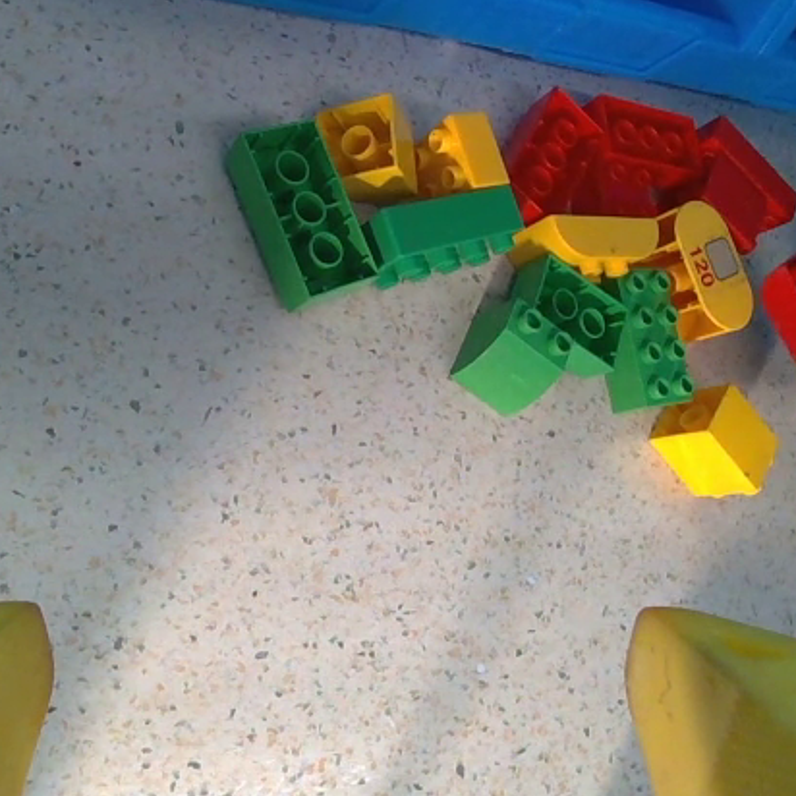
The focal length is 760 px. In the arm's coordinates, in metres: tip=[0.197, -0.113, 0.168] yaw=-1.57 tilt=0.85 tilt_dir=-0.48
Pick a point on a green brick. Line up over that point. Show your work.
Green brick: pixel (650, 375)
Going straight down, the gripper lands at: (99, 595)
Offset right in the picture ≈ 0.226 m
Offset up in the picture ≈ 0.092 m
Picture right, in the arm's axes = (cos(yaw), sin(yaw)) = (cos(-1.57), sin(-1.57)) = (0.001, -1.000)
Picture up, in the arm's axes = (-sin(yaw), cos(yaw)) = (1.000, 0.001)
Move = offset right · picture right + offset up · picture up = 0.226 · (0.001, -1.000) + 0.092 · (1.000, 0.001) = (0.092, -0.226) m
Goal = tip + move = (0.197, -0.113) + (0.092, -0.226) = (0.289, -0.339) m
Length of the move = √(0.092² + (-0.226)²) = 0.244 m
Lined up before moving (within 0.02 m)? 0.244 ≥ 0.02, so no
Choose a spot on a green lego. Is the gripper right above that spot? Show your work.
Green lego: pixel (284, 178)
Going straight down, the gripper lands at: (99, 595)
Offset right in the picture ≈ 0.048 m
Offset up in the picture ≈ 0.141 m
Picture right, in the arm's axes = (cos(yaw), sin(yaw)) = (cos(-1.57), sin(-1.57)) = (0.001, -1.000)
Picture up, in the arm's axes = (-sin(yaw), cos(yaw)) = (1.000, 0.001)
Move = offset right · picture right + offset up · picture up = 0.048 · (0.001, -1.000) + 0.141 · (1.000, 0.001) = (0.141, -0.048) m
Goal = tip + move = (0.197, -0.113) + (0.141, -0.048) = (0.338, -0.161) m
Length of the move = √(0.141² + (-0.048)²) = 0.149 m
Lined up (within 0.02 m)? 0.149 ≥ 0.02, so no
